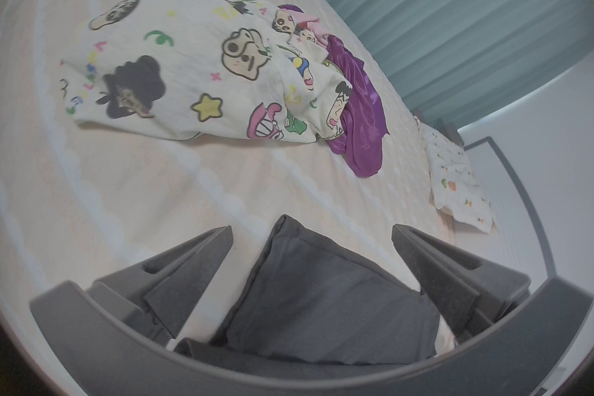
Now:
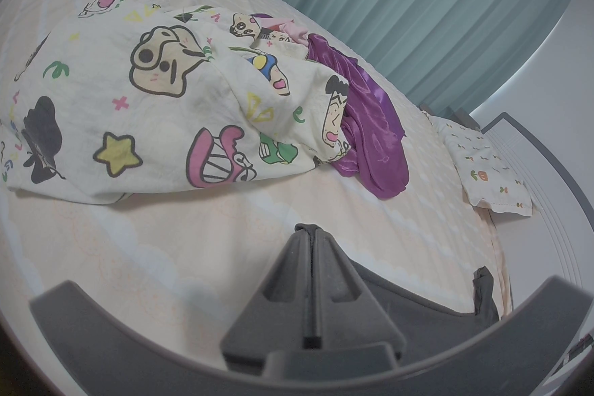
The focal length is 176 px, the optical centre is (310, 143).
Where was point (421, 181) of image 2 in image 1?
[393, 173]
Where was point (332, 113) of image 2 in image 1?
[336, 106]
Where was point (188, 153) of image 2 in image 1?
[251, 115]
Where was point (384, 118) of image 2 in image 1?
[373, 116]
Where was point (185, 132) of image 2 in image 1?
[250, 102]
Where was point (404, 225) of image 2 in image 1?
[371, 199]
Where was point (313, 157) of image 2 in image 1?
[316, 133]
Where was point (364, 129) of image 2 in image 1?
[356, 121]
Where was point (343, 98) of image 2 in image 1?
[346, 97]
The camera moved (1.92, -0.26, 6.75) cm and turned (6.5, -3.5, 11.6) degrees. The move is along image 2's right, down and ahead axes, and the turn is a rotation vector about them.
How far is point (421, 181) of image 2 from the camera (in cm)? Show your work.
Same point in image 1: (393, 173)
Lens distortion: too large to triangulate
Depth ≈ 31.9 cm
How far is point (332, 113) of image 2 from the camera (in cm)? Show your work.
Same point in image 1: (336, 106)
Lens distortion: small
Without the rotation = (336, 106) rotated by (-6.5, 3.5, -11.6) degrees = (341, 121)
Shift in x = 341 - 332 = 9 px, too small to triangulate
Depth ≈ 14.9 cm
